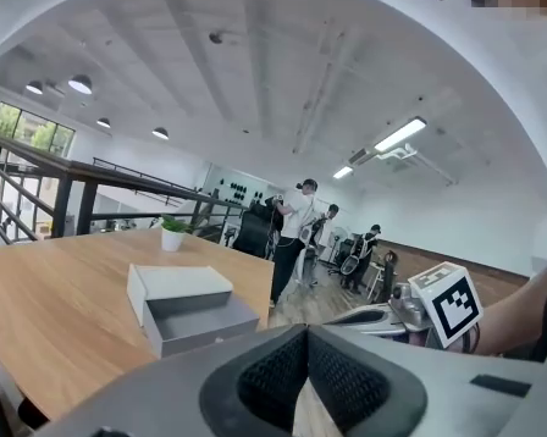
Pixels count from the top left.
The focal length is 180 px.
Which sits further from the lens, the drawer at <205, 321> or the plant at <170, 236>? the plant
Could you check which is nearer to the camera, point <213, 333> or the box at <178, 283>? point <213, 333>
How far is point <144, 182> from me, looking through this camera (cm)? about 112.4 centimeters
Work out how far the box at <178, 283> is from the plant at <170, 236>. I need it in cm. about 44.8 centimeters
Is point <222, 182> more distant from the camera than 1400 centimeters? no
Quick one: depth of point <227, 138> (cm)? about 586.1 centimeters
